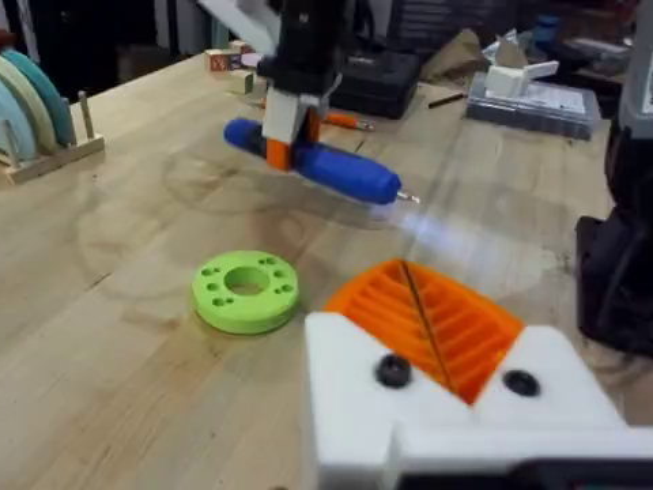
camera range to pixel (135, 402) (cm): 32.3
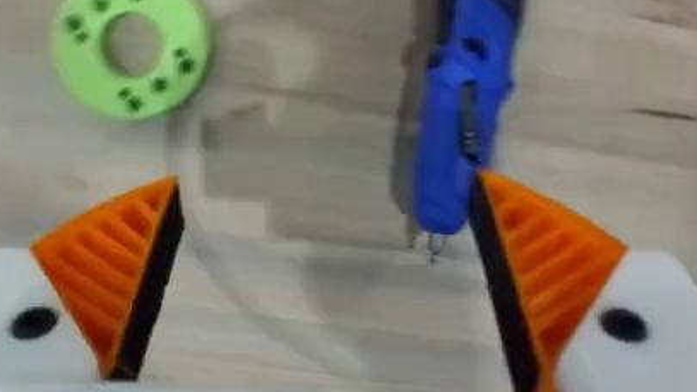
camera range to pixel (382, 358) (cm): 44.8
